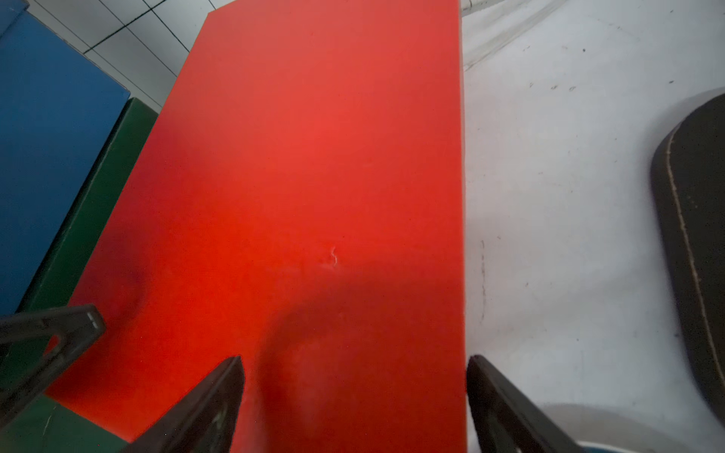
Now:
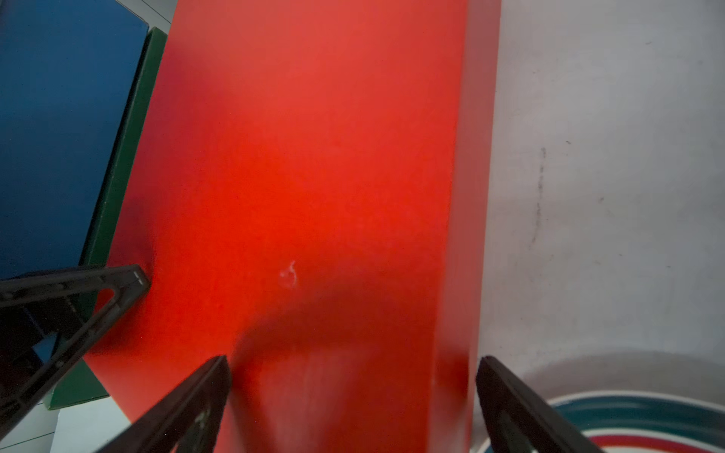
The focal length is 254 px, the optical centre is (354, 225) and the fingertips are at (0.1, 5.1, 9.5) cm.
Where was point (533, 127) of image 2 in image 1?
[473, 224]
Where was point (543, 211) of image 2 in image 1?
[487, 292]
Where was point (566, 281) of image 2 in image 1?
[512, 354]
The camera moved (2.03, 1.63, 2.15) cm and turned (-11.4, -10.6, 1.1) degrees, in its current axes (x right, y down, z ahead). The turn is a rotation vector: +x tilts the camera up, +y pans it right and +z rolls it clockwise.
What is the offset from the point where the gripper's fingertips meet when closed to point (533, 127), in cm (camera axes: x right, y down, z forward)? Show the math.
In image 1: (473, 224)
Lens distortion: small, but non-square pixels can throw off triangulation
Depth by eye ~ 16.6 cm
Right of the camera ~ 11.7 cm
Down from the camera ~ -6.0 cm
From the fingertips = (right, down, depth) - fingertips = (11.7, -6.0, 16.6) - (0.1, 5.1, 9.5) = (11.6, -11.1, 7.1) cm
Between the fingers? no
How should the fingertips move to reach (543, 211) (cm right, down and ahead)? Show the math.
In image 1: (487, 292)
Lens distortion: small, but non-square pixels can throw off triangulation
Depth by eye ~ 15.3 cm
Right of the camera = (x - centre x) * depth / focal length = (543 - 354) * 15.3 / 254 = 11.4 cm
Down from the camera = (y - centre y) * depth / focal length = (211 - 225) * 15.3 / 254 = -0.8 cm
From the fingertips = (right, down, depth) - fingertips = (11.4, -0.8, 15.3) - (0.1, 5.1, 9.5) = (11.3, -5.9, 5.8) cm
Between the fingers? no
